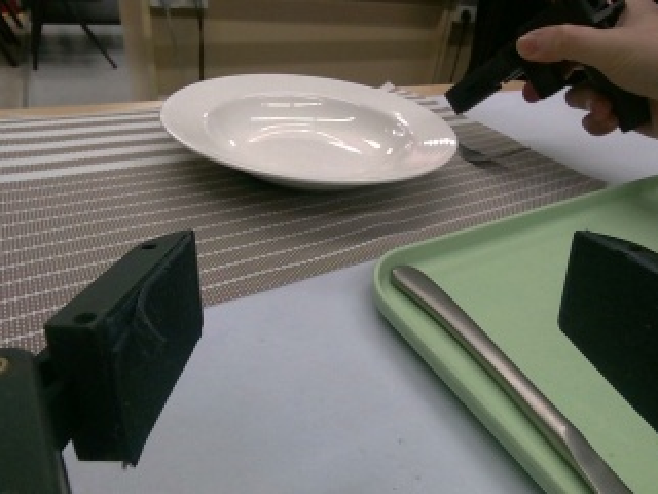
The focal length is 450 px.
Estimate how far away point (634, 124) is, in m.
0.33
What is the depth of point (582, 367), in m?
0.20
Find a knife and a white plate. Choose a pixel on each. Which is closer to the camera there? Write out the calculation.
Knife: at (412, 283), depth ≈ 21.9 cm
White plate: at (315, 132), depth ≈ 37.2 cm
Depths: 21.9 < 37.2
Closer: knife
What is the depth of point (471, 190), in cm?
33.5
